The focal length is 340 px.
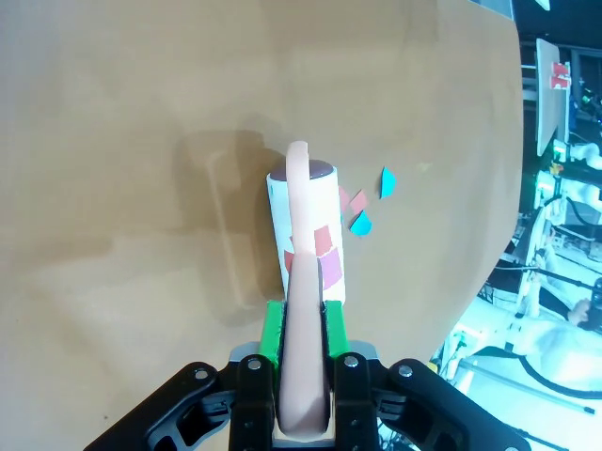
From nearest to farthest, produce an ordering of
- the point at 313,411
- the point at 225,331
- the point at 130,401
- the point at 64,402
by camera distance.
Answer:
1. the point at 313,411
2. the point at 64,402
3. the point at 130,401
4. the point at 225,331

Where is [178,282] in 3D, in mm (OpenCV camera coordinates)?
(-74, 31, 198)

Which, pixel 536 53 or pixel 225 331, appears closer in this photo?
pixel 225 331

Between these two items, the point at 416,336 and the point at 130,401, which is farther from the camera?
the point at 416,336

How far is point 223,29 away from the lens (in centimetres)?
17.6

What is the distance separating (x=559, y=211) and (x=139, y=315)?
246.7cm

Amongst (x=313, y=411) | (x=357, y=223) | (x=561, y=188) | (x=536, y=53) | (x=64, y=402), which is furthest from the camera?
(x=561, y=188)

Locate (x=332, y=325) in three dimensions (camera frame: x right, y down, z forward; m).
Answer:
(0.013, 0.038, 0.132)

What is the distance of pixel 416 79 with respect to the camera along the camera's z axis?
324 millimetres

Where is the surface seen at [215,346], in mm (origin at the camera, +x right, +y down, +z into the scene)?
(-60, 82, 229)

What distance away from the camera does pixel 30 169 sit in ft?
0.413

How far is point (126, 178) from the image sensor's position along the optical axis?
16.3 centimetres

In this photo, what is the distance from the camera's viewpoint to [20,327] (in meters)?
0.133

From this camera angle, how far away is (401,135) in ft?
1.065

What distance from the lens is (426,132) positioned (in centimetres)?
36.1

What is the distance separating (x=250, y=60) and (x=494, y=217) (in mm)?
638

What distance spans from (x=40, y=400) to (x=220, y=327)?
0.445 ft

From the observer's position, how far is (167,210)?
0.604 ft

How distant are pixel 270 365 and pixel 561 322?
100.0 centimetres

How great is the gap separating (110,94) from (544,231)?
2.363m

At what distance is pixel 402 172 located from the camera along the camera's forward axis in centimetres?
34.0

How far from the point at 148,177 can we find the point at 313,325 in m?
0.117

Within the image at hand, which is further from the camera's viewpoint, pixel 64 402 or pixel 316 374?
pixel 64 402
